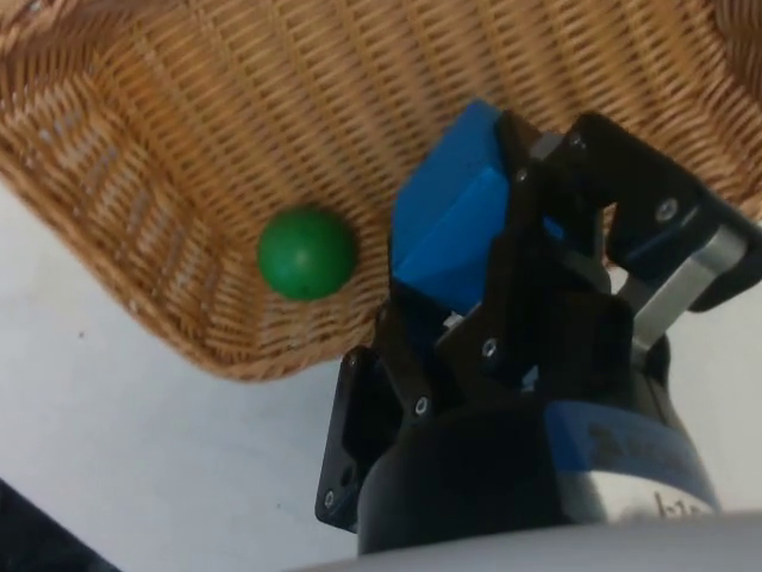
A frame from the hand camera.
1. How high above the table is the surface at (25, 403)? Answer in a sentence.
Its height is 0.0cm.
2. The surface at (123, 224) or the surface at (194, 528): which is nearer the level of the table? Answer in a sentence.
It's the surface at (194, 528).
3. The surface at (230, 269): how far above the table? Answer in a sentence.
Its height is 2.0cm.
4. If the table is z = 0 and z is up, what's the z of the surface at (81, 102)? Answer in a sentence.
Its height is 2.1cm.
